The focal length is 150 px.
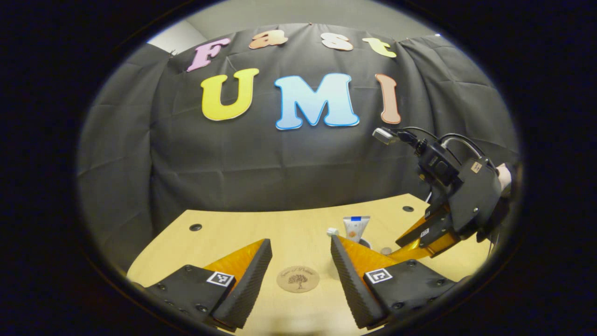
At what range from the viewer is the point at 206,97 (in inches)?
25.19

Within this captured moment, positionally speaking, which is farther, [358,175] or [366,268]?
[358,175]

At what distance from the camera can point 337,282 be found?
240 millimetres

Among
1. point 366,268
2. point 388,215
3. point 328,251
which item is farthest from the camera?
point 388,215

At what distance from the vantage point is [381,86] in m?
0.678

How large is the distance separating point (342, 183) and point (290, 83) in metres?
0.688

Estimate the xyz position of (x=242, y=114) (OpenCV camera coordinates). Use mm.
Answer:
(-287, -350, 688)

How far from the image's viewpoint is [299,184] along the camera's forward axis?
773mm

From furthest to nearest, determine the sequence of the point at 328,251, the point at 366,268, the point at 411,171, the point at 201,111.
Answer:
the point at 411,171
the point at 201,111
the point at 328,251
the point at 366,268

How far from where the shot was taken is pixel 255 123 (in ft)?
2.309

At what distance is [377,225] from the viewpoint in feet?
1.489

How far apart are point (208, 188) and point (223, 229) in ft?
1.170

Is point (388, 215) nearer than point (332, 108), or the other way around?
point (388, 215)

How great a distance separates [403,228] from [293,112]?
2.517 ft

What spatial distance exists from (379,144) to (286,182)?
58.5 centimetres

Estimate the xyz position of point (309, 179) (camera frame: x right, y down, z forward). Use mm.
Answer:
(61, 37, 771)

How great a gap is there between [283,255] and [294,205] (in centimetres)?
44.4

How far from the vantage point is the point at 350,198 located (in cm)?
80.4

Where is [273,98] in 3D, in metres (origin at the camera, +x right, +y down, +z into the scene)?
(-0.127, -0.447, 0.688)

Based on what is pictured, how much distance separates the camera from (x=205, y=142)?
2.260 feet

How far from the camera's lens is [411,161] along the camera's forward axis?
0.795 metres

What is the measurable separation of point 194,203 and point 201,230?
36.2 centimetres

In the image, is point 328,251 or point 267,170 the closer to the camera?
point 328,251
